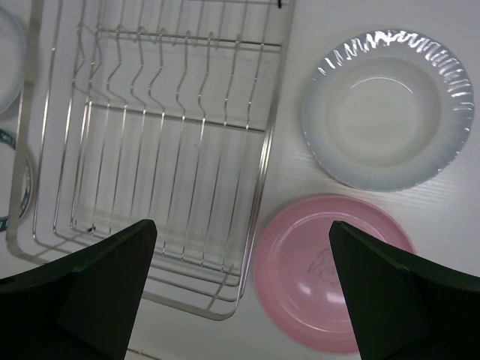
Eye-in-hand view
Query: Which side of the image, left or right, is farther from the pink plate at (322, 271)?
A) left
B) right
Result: A) left
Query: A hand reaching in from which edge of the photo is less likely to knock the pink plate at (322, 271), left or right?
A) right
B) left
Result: B) left
